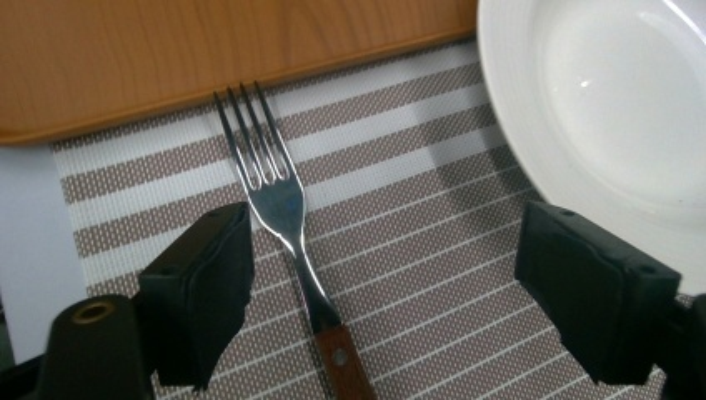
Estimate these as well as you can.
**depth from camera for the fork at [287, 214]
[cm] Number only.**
15.6

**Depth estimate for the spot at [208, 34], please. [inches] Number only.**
6.4

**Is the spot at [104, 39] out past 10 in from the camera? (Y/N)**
N

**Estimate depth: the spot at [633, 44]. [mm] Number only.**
200

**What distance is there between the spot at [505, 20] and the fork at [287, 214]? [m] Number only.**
0.128

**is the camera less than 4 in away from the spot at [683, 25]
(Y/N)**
N

